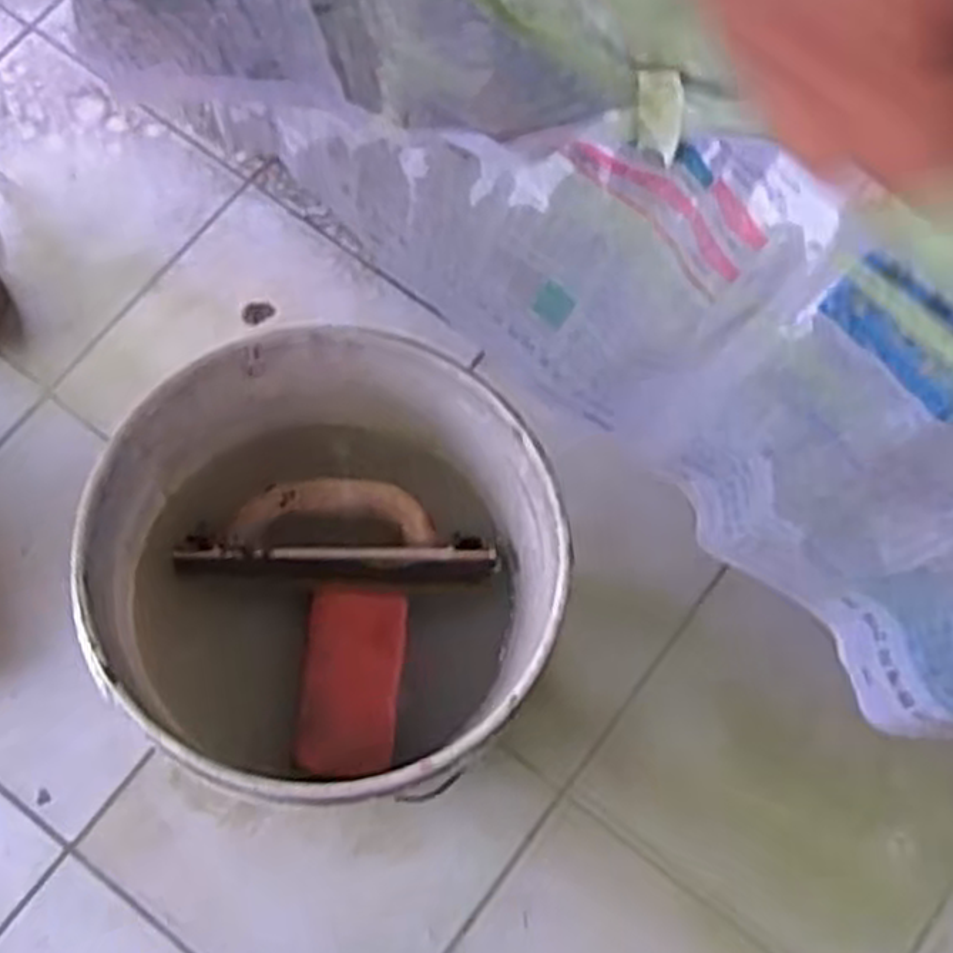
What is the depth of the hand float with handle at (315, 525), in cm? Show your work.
Edge pixels: (173, 548), (498, 569)
Real size ≈ 23.7 cm
Size in the image = √((498 − 173)² + (569 − 548)²) = 326 px
Focal length ≈ 1110 px
Distance from the camera = focal length × real size / size in the image = 1110 × 23.7 / 326 = 80.7 cm
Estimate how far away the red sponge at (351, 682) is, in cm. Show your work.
Edge pixels: (362, 588), (341, 779)
Real size ≈ 13.2 cm
Size in the image = √((362 − 341)² + (779 − 588)²) = 192 px
Distance from the camera = focal length × real size / size in the image = 1110 × 13.2 / 192 = 76.3 cm
